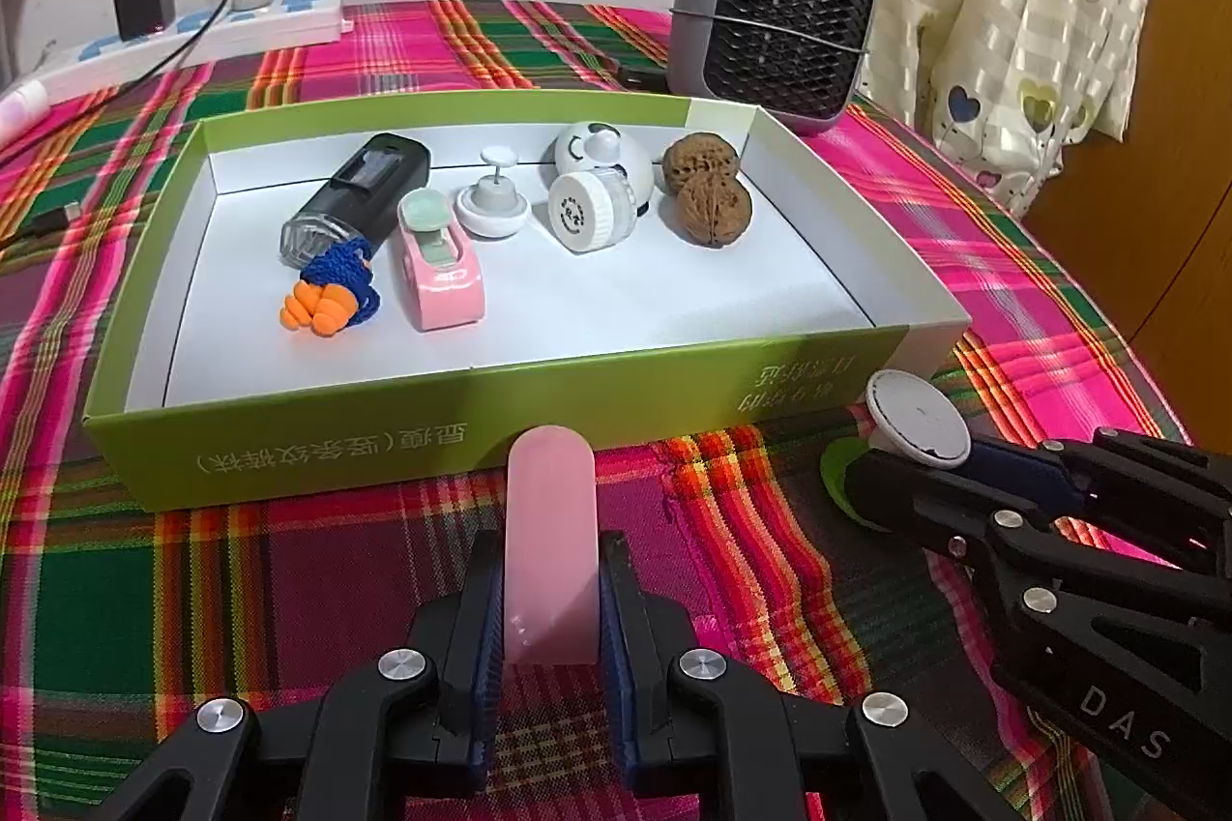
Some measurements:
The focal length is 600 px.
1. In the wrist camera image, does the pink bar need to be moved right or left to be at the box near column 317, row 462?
left
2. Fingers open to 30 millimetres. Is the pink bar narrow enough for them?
Yes.
